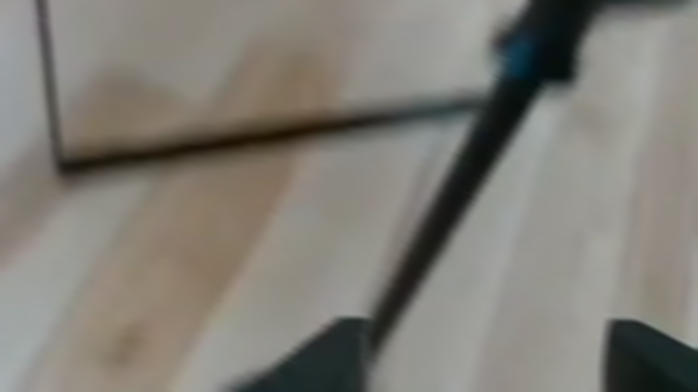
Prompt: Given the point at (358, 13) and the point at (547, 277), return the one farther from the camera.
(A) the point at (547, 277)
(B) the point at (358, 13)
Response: (B) the point at (358, 13)

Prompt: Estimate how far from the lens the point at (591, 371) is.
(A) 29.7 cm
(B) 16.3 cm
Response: (A) 29.7 cm

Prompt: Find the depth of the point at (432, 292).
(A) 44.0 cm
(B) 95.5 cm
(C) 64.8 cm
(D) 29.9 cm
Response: (D) 29.9 cm

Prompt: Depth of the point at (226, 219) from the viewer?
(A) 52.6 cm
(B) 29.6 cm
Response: (B) 29.6 cm

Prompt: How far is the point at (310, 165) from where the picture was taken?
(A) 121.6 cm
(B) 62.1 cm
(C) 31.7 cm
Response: (C) 31.7 cm

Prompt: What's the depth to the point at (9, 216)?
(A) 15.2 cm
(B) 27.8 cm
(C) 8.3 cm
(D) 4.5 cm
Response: (B) 27.8 cm

